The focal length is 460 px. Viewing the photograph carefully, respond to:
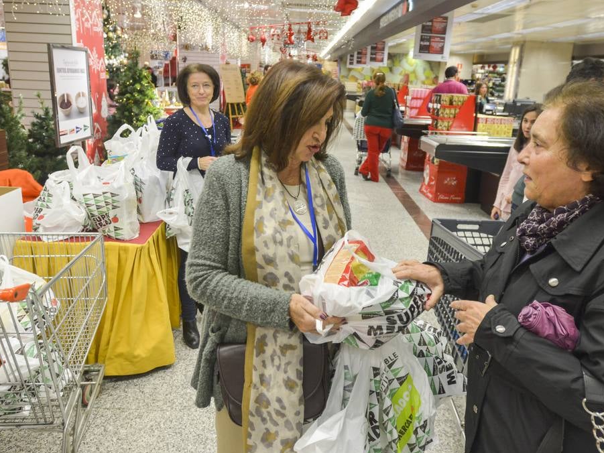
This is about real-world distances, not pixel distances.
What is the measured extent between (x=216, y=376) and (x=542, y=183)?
1.08 m

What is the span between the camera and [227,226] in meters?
1.30

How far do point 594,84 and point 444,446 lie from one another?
6.60ft

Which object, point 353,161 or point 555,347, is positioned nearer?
point 555,347

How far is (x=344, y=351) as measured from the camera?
4.41 ft

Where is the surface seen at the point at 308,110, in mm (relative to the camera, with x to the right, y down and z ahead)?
(17, -326, 1267)

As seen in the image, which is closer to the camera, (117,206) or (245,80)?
(117,206)

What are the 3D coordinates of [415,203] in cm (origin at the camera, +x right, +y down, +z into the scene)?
(174, -36, 695)

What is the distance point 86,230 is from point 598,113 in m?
2.63

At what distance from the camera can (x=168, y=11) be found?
1094 cm

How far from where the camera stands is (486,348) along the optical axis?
1.14m

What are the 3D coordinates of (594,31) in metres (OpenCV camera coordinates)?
(9.18, -6.15, 14.03)

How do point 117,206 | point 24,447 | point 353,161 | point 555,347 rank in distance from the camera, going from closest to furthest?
1. point 555,347
2. point 24,447
3. point 117,206
4. point 353,161

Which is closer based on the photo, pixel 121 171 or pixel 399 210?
pixel 121 171

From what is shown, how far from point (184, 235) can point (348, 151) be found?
30.8 feet

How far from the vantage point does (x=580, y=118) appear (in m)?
1.06

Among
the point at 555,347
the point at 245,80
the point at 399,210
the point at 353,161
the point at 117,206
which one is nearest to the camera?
the point at 555,347

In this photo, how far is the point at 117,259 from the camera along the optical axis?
8.90 ft

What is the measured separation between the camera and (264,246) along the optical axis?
1.30m

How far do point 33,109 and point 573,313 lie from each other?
21.1 feet

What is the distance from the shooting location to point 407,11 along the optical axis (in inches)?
317

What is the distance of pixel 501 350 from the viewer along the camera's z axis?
3.59 ft

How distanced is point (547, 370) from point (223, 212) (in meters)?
0.89
